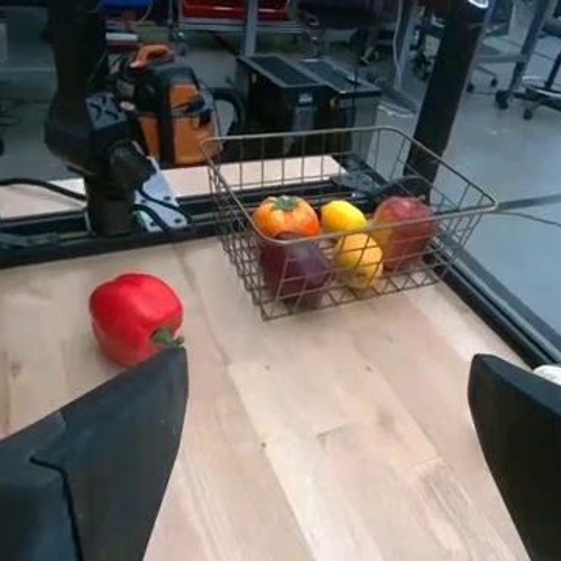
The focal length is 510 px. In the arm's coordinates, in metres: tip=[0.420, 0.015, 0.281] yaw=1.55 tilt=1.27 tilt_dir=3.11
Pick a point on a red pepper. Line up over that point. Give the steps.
Red pepper: at (136, 309)
Spot straight below the gripper: below the image
Gap right in the image ≈ -0.133 m
Gap up in the image ≈ 0.257 m
Image right, in the arm's axes = (cos(yaw), sin(yaw)) = (cos(1.55), sin(1.55)) = (0.021, 1.000)
Image up, in the arm's axes = (-sin(yaw), cos(yaw)) = (-1.000, 0.021)
Move = gap right · image right + gap up · image up = -0.133 · (0.021, 1.000) + 0.257 · (-1.000, 0.021) = (-0.260, -0.128) m
Goal = tip + move = (0.420, 0.015) + (-0.260, -0.128) = (0.160, -0.113) m
Length of the move = √((-0.260)² + (-0.128)²) = 0.290 m
Lined up before the move (within 0.02 m)? 0.290 ≥ 0.02, so no
